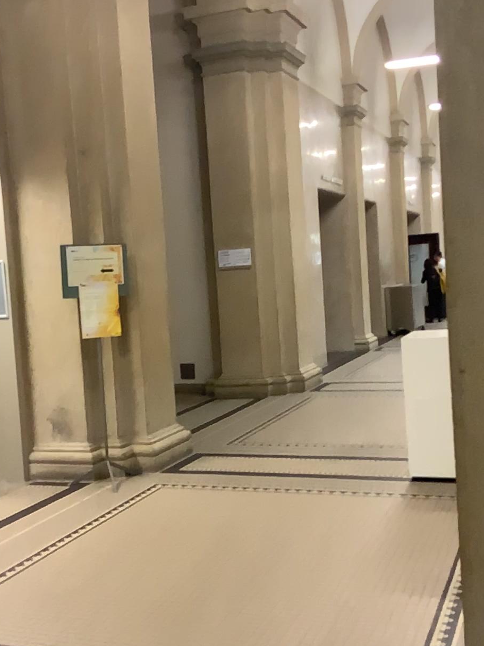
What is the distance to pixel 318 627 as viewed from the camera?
3.58 metres

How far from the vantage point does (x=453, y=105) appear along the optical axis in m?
1.76

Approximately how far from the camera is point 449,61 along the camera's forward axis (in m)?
1.75

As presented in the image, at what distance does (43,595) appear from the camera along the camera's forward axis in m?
4.11

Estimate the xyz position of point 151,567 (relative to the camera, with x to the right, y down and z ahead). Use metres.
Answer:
(-0.48, 1.28, 4.43)

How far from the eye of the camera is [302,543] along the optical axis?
466 centimetres

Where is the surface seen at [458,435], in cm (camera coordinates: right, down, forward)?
(48, 25, 188)

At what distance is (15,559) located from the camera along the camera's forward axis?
4636mm

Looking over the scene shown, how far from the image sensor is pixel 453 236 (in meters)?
1.80

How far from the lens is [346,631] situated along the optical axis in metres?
3.53

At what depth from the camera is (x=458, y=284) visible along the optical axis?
5.97 feet

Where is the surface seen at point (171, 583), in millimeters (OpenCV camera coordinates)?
(-351, 1290, 4188)
